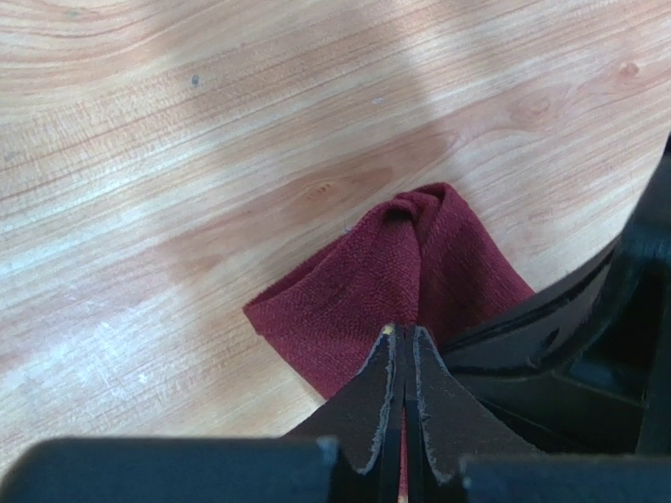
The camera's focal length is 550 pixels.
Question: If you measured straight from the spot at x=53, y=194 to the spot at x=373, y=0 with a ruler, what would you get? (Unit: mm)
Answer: 115 mm

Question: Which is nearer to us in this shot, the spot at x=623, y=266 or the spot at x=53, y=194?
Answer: the spot at x=623, y=266

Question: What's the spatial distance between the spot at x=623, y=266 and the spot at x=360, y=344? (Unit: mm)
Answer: 96 mm

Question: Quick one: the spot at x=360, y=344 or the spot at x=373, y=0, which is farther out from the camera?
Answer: the spot at x=373, y=0

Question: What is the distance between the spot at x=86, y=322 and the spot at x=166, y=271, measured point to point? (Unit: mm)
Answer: 26 mm

